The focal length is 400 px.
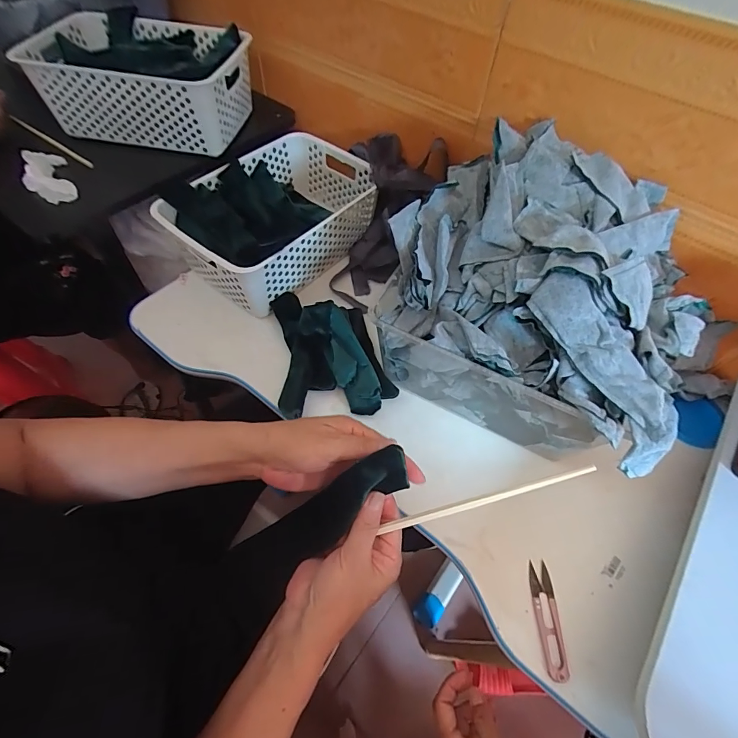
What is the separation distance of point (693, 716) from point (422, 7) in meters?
0.853

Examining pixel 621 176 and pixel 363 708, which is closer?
pixel 621 176

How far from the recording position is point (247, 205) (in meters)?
0.637

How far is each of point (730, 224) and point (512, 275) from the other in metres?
0.294

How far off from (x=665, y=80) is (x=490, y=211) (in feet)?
0.749

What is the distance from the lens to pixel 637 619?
0.409 metres

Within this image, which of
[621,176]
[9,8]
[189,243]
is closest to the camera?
[621,176]

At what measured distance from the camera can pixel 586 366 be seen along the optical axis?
1.253ft

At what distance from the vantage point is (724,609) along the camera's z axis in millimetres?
364

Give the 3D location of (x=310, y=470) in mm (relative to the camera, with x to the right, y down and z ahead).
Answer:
(-50, 87, 341)

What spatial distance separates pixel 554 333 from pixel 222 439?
32.5 centimetres

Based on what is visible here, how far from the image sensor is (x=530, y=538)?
441mm

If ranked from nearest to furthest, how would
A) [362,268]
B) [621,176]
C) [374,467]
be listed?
1. [374,467]
2. [621,176]
3. [362,268]

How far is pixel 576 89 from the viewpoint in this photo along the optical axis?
0.481m

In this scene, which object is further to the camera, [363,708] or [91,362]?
[91,362]

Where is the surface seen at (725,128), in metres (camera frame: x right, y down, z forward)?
(0.365, -0.246, 0.407)

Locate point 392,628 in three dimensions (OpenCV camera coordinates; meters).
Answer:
(0.057, 0.622, 0.952)

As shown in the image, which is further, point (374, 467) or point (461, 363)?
point (461, 363)

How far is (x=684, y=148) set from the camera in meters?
0.441

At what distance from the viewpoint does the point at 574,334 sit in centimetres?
38.1

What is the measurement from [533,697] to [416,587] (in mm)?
311

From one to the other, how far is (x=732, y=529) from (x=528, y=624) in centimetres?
22.7

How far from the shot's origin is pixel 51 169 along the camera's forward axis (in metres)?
0.656
